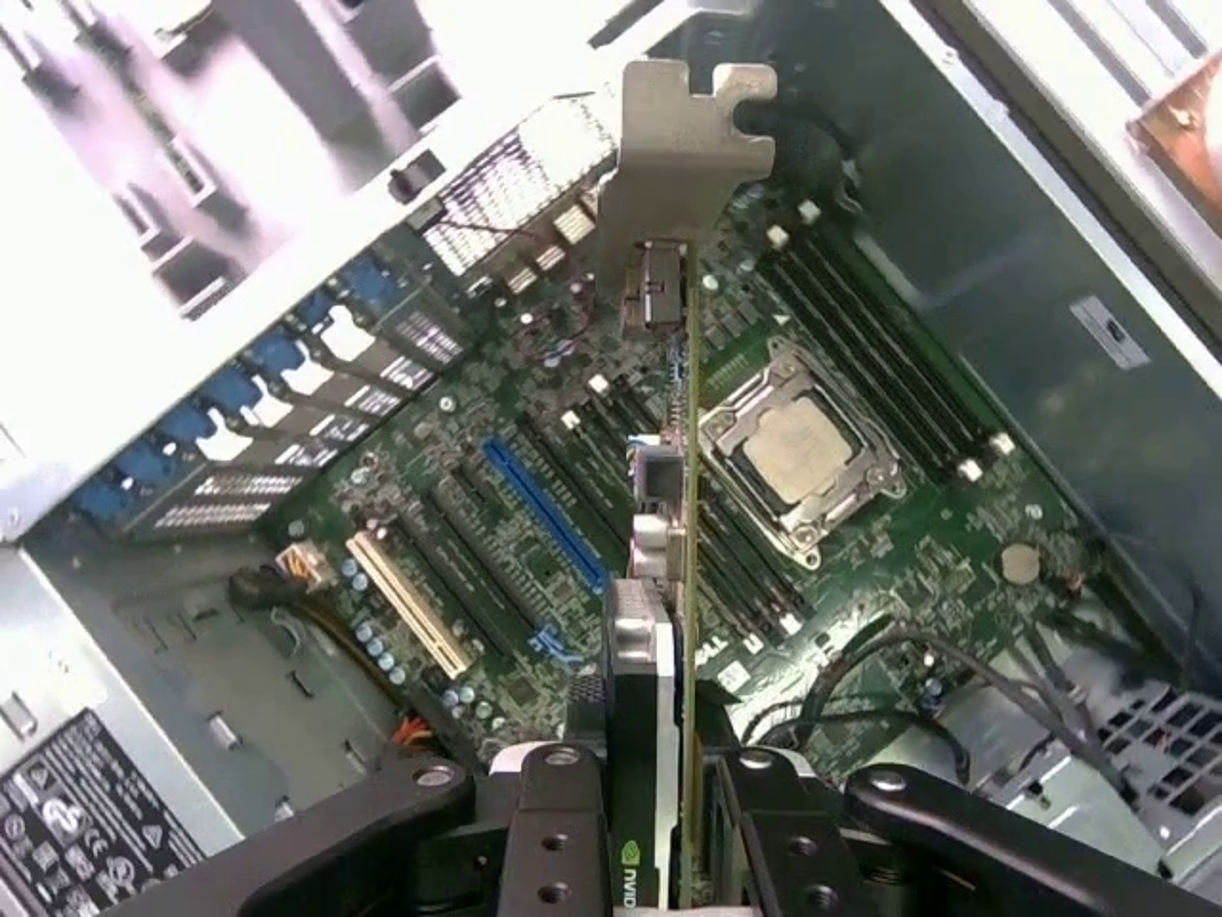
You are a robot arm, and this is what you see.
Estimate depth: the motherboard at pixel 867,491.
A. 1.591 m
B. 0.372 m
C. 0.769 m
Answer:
B.
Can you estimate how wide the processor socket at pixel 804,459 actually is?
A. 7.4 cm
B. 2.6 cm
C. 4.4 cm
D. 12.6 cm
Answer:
A.
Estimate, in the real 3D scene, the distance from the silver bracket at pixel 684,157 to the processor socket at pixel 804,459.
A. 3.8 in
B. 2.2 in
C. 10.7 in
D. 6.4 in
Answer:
C.
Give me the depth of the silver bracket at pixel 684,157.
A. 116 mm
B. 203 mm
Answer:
A.
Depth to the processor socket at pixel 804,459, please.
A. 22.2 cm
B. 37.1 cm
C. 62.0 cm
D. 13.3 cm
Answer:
B.
